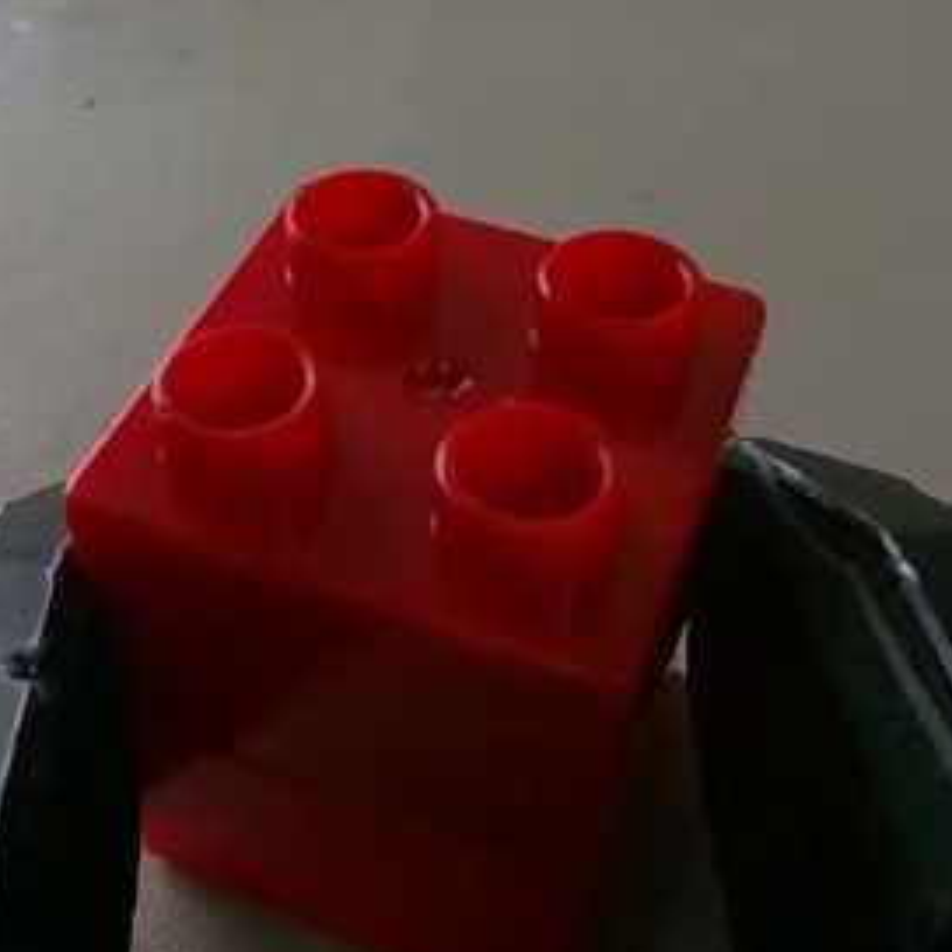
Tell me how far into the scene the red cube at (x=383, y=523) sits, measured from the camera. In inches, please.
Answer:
About 3.0 in
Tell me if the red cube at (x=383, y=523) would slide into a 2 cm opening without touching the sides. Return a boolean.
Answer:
False
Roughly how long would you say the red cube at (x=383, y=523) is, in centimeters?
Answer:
About 4.9 cm
